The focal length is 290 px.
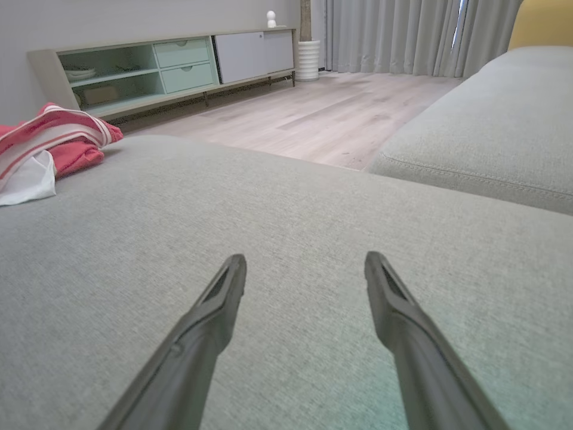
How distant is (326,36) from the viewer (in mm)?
3656

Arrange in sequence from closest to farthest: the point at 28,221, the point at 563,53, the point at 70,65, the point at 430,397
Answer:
the point at 430,397, the point at 28,221, the point at 563,53, the point at 70,65

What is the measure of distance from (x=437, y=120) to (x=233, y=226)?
47.6 cm

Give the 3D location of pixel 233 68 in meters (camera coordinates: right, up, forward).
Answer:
(-0.402, 1.121, 2.361)

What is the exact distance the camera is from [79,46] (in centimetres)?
163.4

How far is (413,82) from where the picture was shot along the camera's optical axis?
2851 mm

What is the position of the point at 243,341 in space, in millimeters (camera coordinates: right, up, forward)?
(-21, -63, 142)

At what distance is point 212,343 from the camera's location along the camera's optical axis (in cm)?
7.2

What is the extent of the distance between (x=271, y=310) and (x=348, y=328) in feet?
0.137

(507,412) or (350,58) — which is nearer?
(507,412)

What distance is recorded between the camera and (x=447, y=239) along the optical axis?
199 mm

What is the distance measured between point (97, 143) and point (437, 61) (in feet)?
11.564

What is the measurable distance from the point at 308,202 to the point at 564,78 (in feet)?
3.357

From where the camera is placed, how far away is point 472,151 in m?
0.422

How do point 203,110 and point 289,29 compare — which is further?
point 289,29

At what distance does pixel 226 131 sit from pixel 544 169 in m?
1.717

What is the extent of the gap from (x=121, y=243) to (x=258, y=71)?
8.674 feet

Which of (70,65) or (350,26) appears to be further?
(350,26)

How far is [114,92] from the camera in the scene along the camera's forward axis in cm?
201.2

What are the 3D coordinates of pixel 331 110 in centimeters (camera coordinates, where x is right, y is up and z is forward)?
(32.1, 74.0, 213.3)

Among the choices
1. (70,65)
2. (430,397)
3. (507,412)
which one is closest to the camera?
(430,397)

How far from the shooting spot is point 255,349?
138mm

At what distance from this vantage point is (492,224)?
0.710 ft
